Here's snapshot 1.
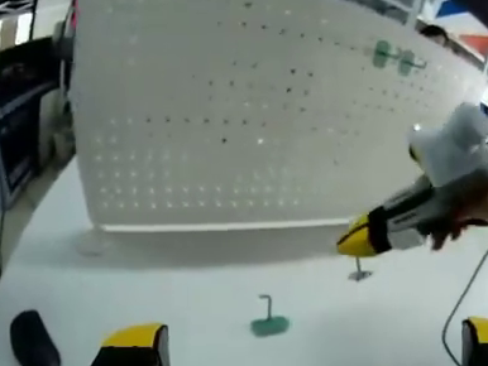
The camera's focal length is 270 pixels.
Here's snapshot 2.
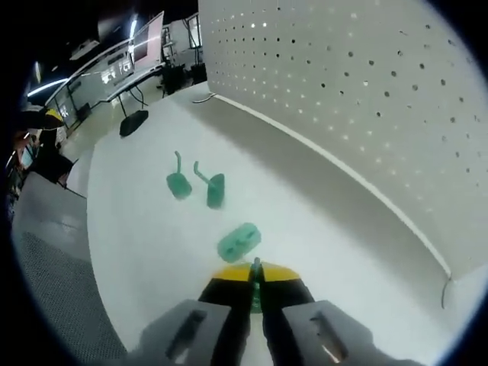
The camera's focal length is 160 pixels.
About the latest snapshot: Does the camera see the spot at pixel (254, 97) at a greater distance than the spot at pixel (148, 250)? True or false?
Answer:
true
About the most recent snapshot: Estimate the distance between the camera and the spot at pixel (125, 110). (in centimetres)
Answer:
Roughly 227.7cm from the viewpoint.
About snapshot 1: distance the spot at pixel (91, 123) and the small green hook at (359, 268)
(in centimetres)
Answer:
About 44.6cm.
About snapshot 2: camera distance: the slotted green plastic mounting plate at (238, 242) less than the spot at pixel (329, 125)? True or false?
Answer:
true
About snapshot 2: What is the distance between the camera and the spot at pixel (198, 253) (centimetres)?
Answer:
Looks like 14.6cm.
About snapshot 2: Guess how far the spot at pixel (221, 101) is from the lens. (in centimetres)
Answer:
34.5cm or so.
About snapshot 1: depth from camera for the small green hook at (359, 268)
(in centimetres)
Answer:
37.4cm or so.
